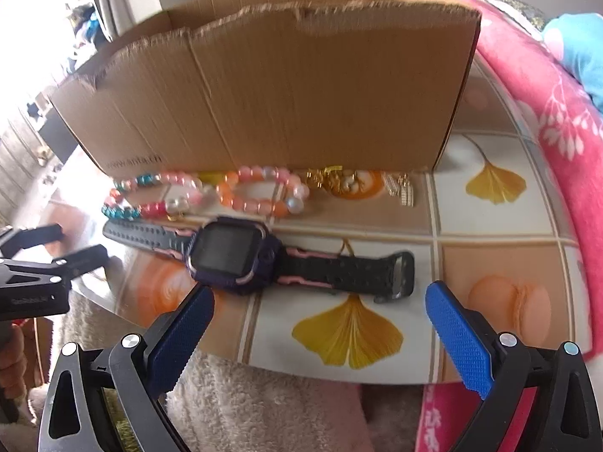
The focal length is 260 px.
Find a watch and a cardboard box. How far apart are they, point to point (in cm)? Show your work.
Watch: pixel (237, 255), depth ≈ 12.7 cm
Cardboard box: pixel (317, 70), depth ≈ 11.7 cm
Difference in the image plane ≈ 10.2 cm
Depth difference = 12.7 − 11.7 = 1.0 cm
Straight-line distance = √(difference in the image plane² + depth difference²) = √(10.2² + 1.0²) = 10.2 cm
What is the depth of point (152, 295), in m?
0.129
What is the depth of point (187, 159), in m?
0.171
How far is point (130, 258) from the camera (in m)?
0.143
